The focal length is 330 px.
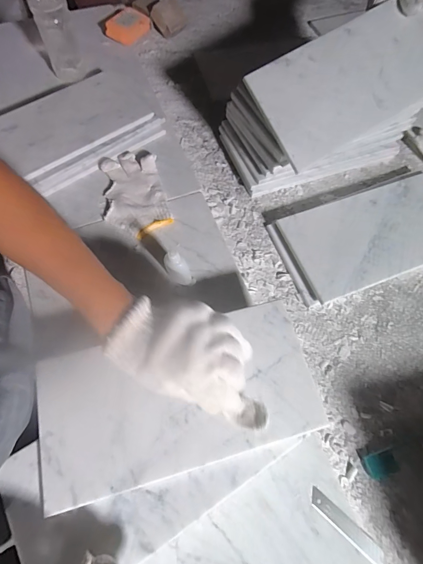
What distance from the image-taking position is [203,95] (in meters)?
0.691

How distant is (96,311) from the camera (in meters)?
0.314

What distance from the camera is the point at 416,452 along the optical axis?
446mm

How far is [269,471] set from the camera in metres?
0.414

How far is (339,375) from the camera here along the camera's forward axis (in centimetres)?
47.8

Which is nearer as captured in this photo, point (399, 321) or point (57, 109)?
point (399, 321)

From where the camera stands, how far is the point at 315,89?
1.507 ft

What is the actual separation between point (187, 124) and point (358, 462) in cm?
63.0

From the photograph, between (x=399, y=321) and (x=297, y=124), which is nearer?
(x=297, y=124)

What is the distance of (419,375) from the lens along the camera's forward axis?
48.6cm

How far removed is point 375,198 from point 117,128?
1.522ft

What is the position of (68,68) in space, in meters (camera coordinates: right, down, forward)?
(-0.292, -0.437, 0.646)

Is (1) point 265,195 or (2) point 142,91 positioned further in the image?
(2) point 142,91

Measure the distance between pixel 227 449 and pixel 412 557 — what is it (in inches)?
10.30

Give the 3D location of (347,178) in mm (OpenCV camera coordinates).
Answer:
(256, -198, 619)

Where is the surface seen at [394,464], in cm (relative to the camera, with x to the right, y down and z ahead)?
(22.8, 22.6, 43.4)

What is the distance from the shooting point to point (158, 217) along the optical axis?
0.533 meters

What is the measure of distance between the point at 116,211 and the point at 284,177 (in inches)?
11.55

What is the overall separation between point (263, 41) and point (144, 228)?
550 mm

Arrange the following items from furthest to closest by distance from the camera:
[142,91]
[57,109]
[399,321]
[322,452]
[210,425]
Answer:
1. [142,91]
2. [57,109]
3. [399,321]
4. [322,452]
5. [210,425]

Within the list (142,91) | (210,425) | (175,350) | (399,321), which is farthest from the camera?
(142,91)

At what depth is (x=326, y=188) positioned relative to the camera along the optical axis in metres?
0.607

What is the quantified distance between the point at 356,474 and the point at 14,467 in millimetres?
397
